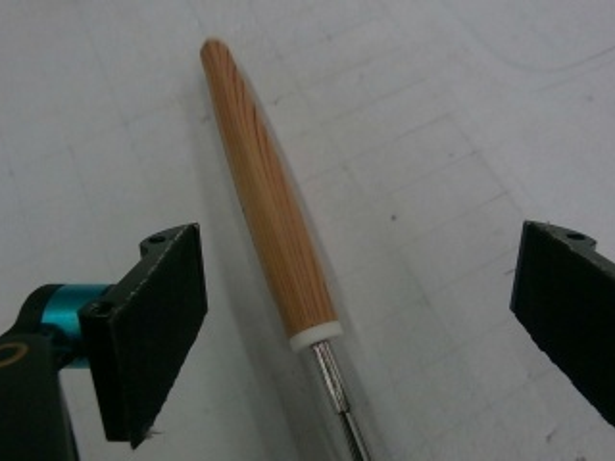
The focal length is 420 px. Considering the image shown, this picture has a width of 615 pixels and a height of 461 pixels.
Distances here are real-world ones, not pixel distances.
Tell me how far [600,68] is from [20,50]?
0.25 metres

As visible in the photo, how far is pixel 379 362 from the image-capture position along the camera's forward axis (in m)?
0.14

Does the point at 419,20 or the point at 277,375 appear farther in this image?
the point at 419,20

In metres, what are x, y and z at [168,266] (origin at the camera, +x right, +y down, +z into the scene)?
(-0.027, 0.007, 0.081)

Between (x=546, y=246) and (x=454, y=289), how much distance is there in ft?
0.18

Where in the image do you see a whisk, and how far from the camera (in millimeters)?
(270, 193), 134 millimeters

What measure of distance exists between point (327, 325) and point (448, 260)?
53 mm

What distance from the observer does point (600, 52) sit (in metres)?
0.17

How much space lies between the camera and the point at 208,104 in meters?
0.17

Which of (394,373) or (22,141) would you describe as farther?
(22,141)

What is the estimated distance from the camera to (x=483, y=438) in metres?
0.13

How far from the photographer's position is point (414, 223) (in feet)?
0.49

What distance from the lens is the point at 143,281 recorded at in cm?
7.1

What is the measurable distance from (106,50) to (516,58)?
0.17 meters

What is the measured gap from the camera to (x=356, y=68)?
0.569 ft

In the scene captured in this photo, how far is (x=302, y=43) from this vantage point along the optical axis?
179 mm

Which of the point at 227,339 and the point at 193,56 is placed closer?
the point at 227,339

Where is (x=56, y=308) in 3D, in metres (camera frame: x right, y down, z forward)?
(-0.043, 0.013, 0.072)
